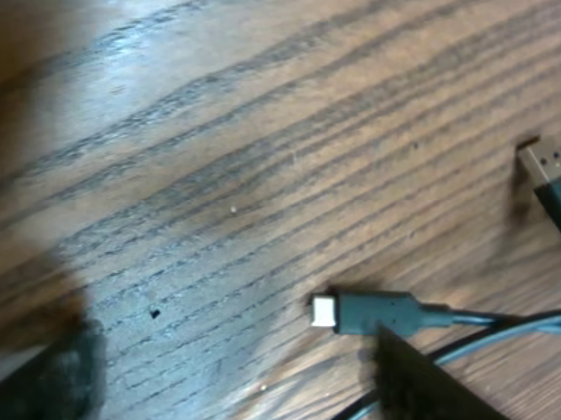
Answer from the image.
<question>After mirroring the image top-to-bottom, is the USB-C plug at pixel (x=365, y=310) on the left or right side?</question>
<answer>Right.</answer>
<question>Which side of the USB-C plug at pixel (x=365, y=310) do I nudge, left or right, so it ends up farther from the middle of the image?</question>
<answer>Left.</answer>
